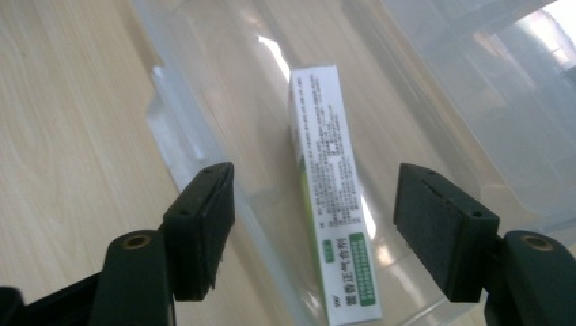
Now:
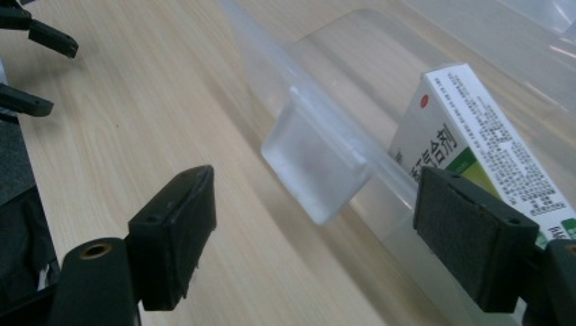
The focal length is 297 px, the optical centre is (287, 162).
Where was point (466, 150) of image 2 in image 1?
[302, 156]
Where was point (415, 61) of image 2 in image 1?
[345, 27]
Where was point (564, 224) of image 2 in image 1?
[350, 237]
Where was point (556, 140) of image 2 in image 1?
[448, 134]
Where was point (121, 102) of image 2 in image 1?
[29, 27]
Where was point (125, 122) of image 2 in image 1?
[33, 52]
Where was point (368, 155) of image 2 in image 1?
[208, 151]
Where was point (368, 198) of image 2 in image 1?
[257, 168]
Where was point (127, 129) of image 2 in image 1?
[35, 60]
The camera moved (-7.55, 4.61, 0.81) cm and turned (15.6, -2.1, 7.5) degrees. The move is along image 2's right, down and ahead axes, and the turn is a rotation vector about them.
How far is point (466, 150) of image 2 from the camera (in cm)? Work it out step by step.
Match in image 1: (302, 156)
Lens distortion: small
With the camera's turn undone = (302, 156) rotated by (-15.6, 2.1, -7.5) degrees = (318, 236)
Parallax in x = 318 − 466 = -148 px
Pixels from centre = 318 − 287 = 31 px
Depth = (focal length × move right − pixels from centre × move ahead) / parallax = (297 × (-7.55) − 31 × 0.81) / (-148) = (-2242.35 − 25.11) / (-148) = -2267.46 / (-148) = 15.3 cm
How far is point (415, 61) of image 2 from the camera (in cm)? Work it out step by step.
Match in image 1: (345, 27)
Lens distortion: small
With the camera's turn undone = (345, 27) rotated by (-15.6, 2.1, -7.5) degrees = (339, 109)
Parallax in x = 339 − 415 = -76 px
Pixels from centre = 339 − 287 = 52 px
Depth = (focal length × move right − pixels from centre × move ahead) / parallax = (297 × (-7.55) − 52 × 0.81) / (-76) = (-2242.35 − 42.12) / (-76) = -2284.47 / (-76) = 30.1 cm
